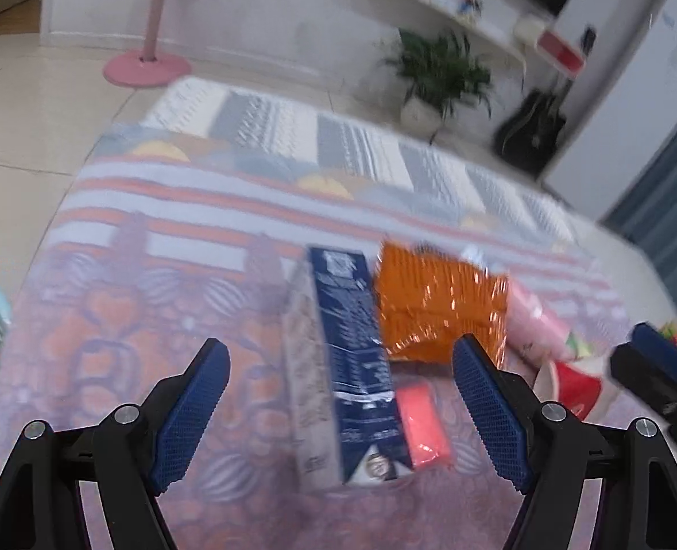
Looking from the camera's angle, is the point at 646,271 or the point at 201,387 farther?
the point at 646,271

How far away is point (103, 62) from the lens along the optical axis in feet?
3.395

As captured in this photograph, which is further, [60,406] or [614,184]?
[614,184]

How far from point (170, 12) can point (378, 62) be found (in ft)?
3.274

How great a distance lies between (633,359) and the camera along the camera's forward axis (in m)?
0.111

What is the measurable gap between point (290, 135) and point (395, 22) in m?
1.364

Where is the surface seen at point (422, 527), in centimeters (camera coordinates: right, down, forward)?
(5.0, 15.4, 17.0)

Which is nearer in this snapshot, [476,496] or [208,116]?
[476,496]

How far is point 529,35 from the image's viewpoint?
4.083 feet

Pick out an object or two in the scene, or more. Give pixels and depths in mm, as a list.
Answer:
- small red packet (423, 422): 192 mm
- red cup (575, 384): 225 mm
- blue-and-white carton (348, 376): 158 mm
- patterned tablecloth (159, 261): 212 mm
- orange foil packet (440, 307): 221 mm
- pink tube (538, 324): 269 mm

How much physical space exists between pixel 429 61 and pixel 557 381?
4.677 ft

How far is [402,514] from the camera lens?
0.566ft

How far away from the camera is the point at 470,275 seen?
0.797 ft

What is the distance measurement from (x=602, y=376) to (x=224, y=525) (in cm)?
28.2

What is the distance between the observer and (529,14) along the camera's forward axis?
1.233 metres

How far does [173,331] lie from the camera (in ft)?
0.626

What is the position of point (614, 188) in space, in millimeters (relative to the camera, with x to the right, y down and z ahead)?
(1604, -469, 1545)

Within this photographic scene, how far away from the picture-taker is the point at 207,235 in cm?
24.2
